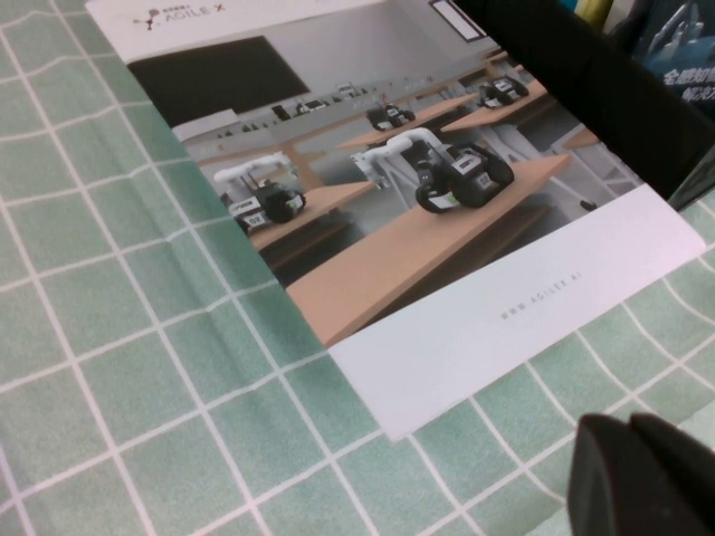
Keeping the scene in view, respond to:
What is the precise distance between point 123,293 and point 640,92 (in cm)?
30.2

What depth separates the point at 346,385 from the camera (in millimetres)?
328

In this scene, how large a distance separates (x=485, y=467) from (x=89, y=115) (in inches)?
11.87

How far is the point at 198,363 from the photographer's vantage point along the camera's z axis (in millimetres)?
324

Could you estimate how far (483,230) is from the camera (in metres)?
0.34

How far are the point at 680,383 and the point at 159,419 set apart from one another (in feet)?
0.87

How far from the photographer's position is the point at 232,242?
368mm

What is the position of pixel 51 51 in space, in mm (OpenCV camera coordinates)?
(-190, -144, 435)

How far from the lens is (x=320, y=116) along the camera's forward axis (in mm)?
363

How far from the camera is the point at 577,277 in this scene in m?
0.33

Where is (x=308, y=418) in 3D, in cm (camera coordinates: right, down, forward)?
(-1.9, 6.7, 31.6)

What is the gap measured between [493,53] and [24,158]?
286mm

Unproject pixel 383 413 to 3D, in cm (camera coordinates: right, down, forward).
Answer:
(1.4, 5.5, 27.0)

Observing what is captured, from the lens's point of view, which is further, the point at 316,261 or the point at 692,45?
the point at 692,45

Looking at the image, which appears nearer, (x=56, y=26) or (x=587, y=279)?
(x=587, y=279)

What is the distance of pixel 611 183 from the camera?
1.217 ft

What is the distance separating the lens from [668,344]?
0.37 m

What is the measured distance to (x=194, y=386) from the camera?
31.7 cm

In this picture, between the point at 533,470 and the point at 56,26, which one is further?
the point at 56,26

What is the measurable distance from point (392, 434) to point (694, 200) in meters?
0.29

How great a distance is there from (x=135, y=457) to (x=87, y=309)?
0.265 ft
